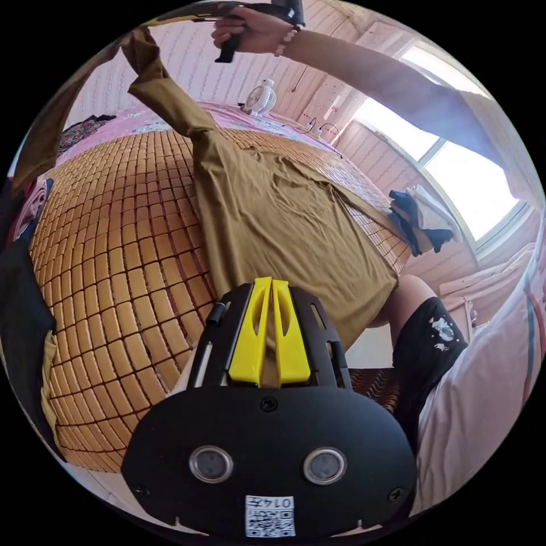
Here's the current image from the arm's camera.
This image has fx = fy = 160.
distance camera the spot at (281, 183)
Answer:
About 393 mm from the camera.
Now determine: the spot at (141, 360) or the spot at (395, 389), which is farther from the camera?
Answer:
The spot at (395, 389) lies farther out.
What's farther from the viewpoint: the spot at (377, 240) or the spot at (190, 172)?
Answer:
The spot at (377, 240) is farther.
